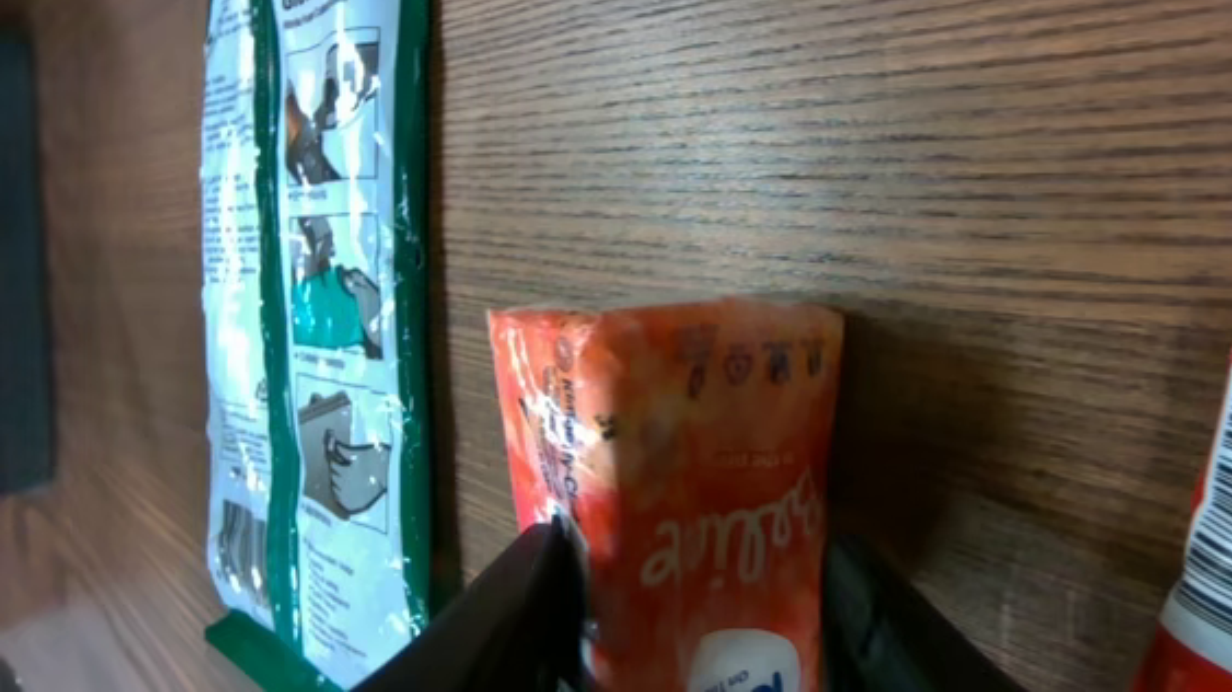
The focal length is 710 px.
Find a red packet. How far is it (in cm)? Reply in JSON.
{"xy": [668, 399], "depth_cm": 8.1}
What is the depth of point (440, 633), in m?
0.064
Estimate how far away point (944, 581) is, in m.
0.110
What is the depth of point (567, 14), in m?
0.153
